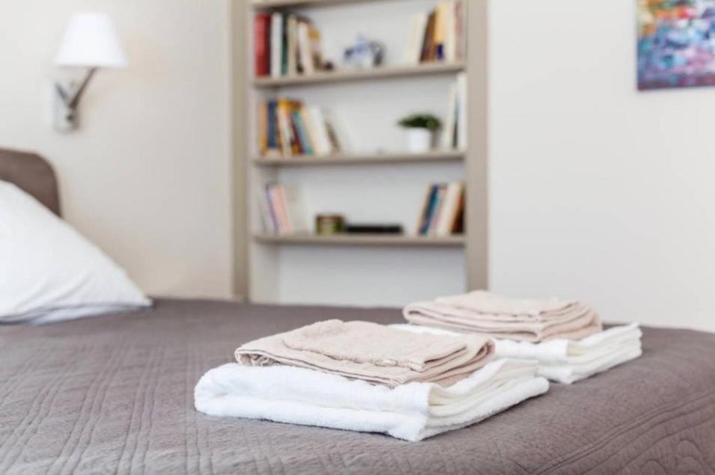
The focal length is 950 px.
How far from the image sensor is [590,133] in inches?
123

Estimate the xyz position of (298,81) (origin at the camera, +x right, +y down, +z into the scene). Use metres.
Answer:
(-0.22, -0.59, 3.61)

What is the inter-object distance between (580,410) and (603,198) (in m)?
2.03

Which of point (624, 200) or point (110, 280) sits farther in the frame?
point (624, 200)

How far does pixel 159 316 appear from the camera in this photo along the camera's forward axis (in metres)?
2.18

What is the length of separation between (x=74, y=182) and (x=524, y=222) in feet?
4.84

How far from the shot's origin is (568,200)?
3.17 m

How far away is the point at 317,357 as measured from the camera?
3.65ft

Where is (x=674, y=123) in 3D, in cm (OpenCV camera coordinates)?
(100, -36, 300)

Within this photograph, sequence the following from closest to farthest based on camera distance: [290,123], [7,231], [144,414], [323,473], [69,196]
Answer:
1. [323,473]
2. [144,414]
3. [7,231]
4. [69,196]
5. [290,123]

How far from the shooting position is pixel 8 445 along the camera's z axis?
3.21ft

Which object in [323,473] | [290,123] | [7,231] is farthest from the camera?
[290,123]

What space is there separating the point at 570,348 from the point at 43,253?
117 cm

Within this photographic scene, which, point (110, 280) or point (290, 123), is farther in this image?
point (290, 123)

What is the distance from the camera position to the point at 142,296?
2281 millimetres

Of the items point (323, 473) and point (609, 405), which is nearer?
point (323, 473)

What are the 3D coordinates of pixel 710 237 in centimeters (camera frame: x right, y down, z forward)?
(110, 0, 295)

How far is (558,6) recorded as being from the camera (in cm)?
316

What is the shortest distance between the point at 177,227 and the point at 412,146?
35.3 inches

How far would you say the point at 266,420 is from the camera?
1.07m

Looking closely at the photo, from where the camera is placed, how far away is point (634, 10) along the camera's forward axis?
3.03 m

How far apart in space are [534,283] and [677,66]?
0.84 m

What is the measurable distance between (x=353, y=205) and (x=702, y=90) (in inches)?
53.5
